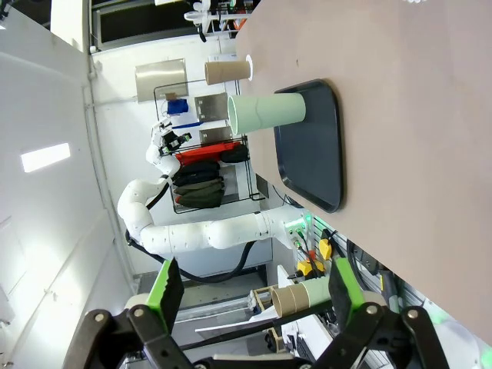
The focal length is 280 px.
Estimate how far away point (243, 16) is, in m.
2.64
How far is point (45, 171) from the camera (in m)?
2.23
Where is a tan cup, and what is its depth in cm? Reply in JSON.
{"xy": [219, 72], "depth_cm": 89.6}
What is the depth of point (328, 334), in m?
0.88
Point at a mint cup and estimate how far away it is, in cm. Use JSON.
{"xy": [251, 113], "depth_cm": 54.3}
